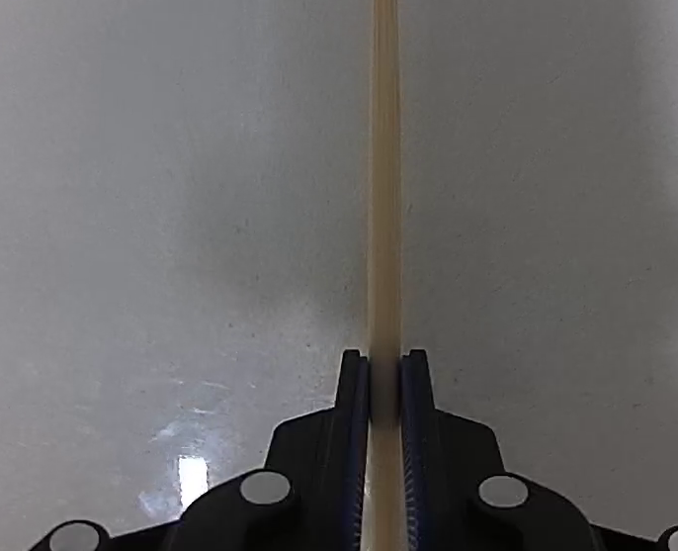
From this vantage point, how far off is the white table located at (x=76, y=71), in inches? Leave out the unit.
6.0
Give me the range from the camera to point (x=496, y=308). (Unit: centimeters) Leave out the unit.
14.1
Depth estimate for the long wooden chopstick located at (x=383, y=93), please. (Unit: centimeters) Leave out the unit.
14.1
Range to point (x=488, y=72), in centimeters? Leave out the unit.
14.0
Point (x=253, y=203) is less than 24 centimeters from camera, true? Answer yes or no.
yes
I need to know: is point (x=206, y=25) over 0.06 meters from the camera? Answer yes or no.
yes
